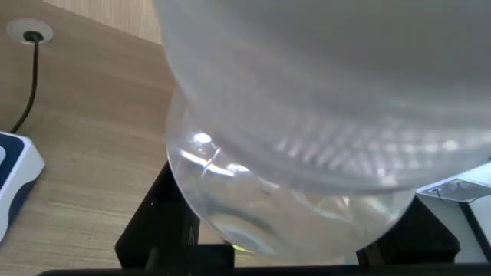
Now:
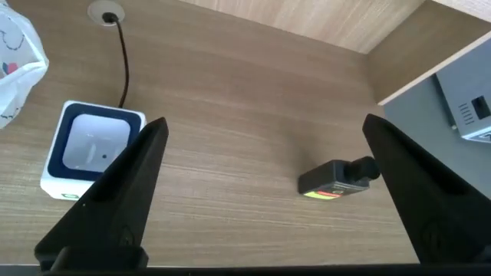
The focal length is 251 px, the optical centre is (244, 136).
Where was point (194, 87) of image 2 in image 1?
[118, 118]
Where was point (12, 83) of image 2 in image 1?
out of view
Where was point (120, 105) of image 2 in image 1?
[15, 129]
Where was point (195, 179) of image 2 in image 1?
[95, 224]
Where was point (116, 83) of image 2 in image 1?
[19, 105]
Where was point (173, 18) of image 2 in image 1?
[111, 46]
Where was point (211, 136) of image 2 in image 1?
[128, 172]
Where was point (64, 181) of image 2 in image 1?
out of view
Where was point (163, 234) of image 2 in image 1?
out of view
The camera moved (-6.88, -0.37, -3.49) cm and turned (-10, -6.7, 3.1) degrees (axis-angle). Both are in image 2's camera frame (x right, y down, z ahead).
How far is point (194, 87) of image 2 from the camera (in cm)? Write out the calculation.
In image 1: (118, 118)
Lens distortion: small
Without the rotation = (118, 118) rotated by (10, 6.7, -3.1) degrees = (148, 81)
Parallax in x = 148 - 194 = -46 px
Pixels from centre = 148 - 244 = -96 px
Depth = (focal length * move right - pixels from centre * move ahead) / parallax = (251 * (-6.88) - (-96) * (-3.49)) / (-46) = (-1726.88 - 335.04) / (-46) = -2061.92 / (-46) = 44.8 cm
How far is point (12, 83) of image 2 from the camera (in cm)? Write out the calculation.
In image 1: out of view, so can't triangulate
Depth ~ 28.6 cm
